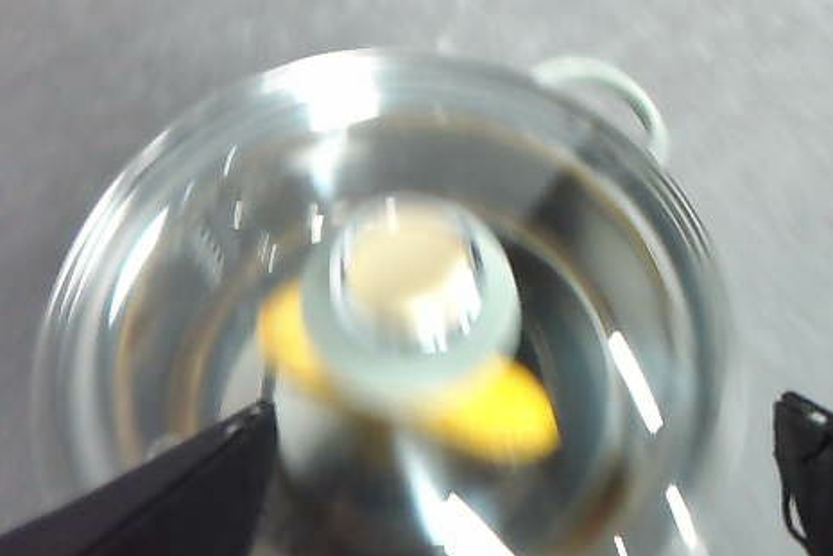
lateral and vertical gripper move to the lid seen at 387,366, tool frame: Left: 1.8 inches, then down: 2.1 inches
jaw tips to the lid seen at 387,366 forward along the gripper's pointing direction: 4.6 inches
